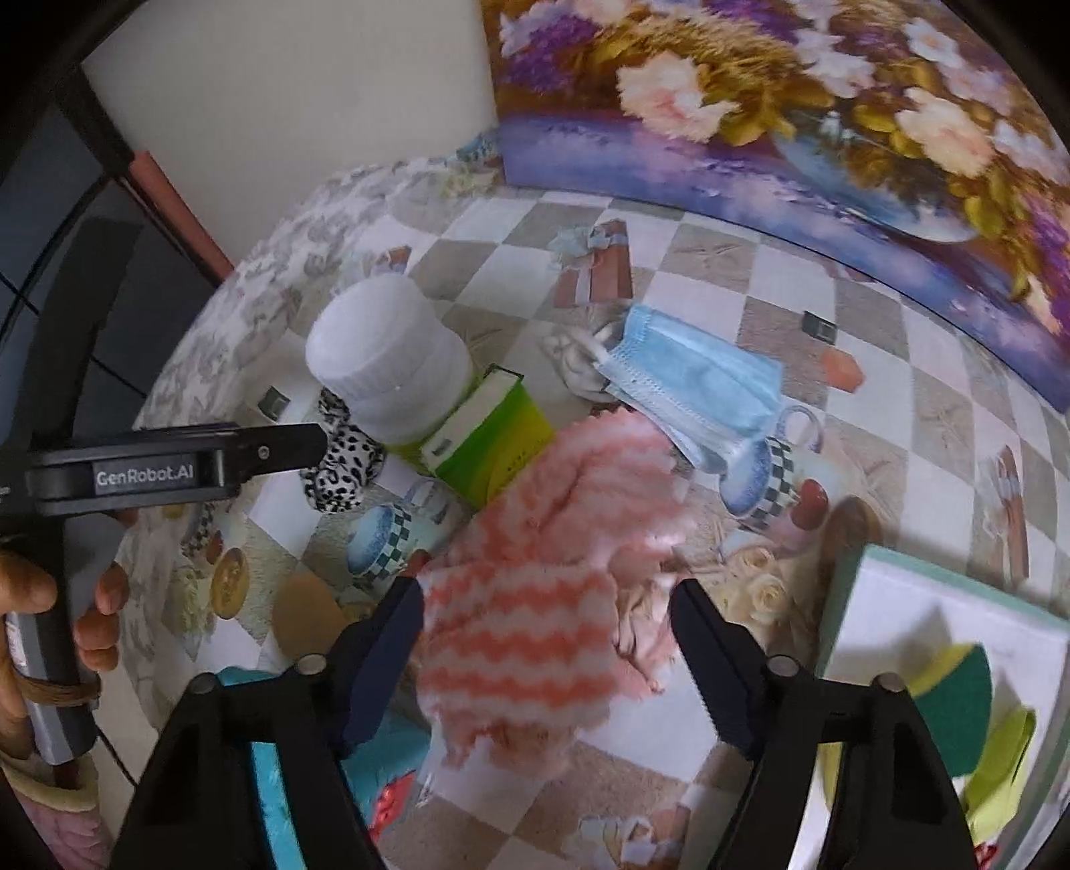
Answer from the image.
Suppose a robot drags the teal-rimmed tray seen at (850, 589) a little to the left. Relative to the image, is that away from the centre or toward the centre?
toward the centre
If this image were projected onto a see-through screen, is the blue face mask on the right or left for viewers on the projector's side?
right
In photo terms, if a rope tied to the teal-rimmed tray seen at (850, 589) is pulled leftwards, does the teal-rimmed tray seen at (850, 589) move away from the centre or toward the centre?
toward the centre
